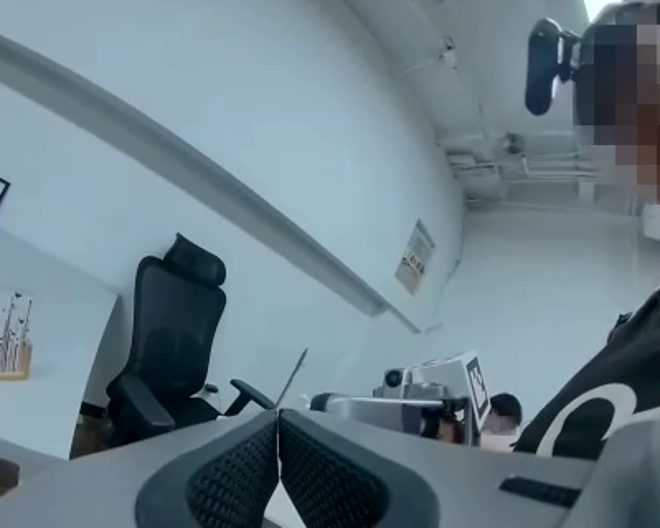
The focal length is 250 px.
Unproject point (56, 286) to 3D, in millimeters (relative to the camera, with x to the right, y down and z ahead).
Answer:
(-857, 42, 501)

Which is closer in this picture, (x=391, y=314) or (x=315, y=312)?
(x=315, y=312)

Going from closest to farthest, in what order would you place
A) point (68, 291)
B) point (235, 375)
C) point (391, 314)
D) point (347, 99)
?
point (68, 291) → point (235, 375) → point (347, 99) → point (391, 314)

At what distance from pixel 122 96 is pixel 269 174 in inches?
28.98

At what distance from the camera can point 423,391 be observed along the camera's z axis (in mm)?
217

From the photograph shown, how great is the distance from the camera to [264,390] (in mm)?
1460

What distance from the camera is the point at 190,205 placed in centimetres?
106.8

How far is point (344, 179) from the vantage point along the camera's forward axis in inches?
58.40

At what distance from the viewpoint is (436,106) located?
1899mm

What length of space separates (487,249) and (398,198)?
1.24 meters

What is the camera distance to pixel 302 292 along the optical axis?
1560mm

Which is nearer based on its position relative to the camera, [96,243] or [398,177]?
[96,243]

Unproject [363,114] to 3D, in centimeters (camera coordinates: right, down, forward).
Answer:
(24.4, -96.8, 154.7)

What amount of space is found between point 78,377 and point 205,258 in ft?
2.73

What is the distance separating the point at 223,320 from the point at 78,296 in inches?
29.87

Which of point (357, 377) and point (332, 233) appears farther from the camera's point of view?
point (357, 377)

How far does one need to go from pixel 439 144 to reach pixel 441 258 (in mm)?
1034

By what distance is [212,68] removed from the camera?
0.93 metres

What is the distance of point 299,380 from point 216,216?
4.040 feet

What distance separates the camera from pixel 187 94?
87.5cm

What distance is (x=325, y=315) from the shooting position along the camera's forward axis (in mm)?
1718

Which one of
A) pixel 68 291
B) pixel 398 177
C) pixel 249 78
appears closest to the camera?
pixel 68 291

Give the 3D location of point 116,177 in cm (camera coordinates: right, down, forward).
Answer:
(-90.7, -41.9, 82.9)
